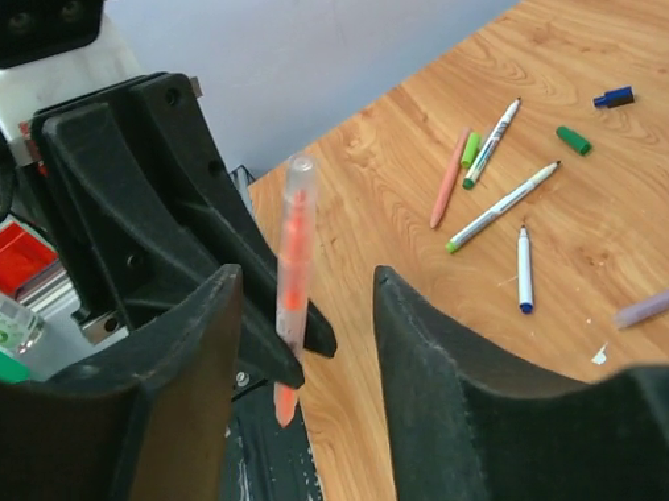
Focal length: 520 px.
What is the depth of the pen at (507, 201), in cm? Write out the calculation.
Real size ≈ 13.3 cm
Opposite edges: (447, 249), (559, 161)
Size in pixels = √((559 − 447)² + (249 − 161)²) = 142 px
Distance from the camera = focal length × real size ÷ size in pixels = 520 × 13.3 ÷ 142 = 48.7 cm
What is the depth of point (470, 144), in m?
0.55
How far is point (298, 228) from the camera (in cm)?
14.1
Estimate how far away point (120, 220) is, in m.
0.18
